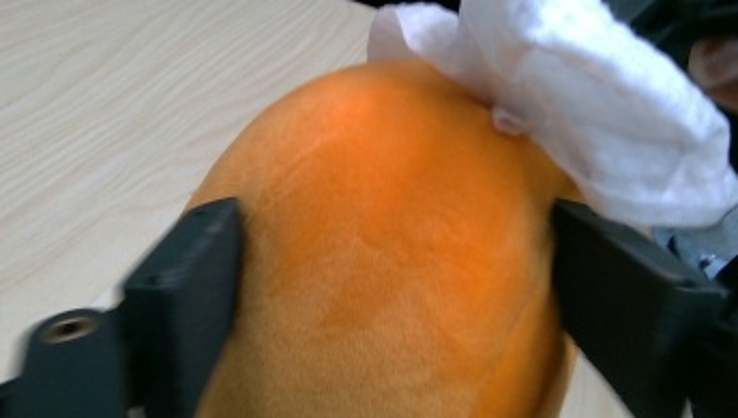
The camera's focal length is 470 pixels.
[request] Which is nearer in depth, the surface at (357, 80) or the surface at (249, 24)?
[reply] The surface at (357, 80).
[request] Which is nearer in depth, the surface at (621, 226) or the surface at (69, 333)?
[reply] The surface at (69, 333).
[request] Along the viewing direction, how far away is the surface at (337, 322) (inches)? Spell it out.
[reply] Three inches.
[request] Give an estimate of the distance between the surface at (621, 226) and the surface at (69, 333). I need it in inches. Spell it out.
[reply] Three inches.
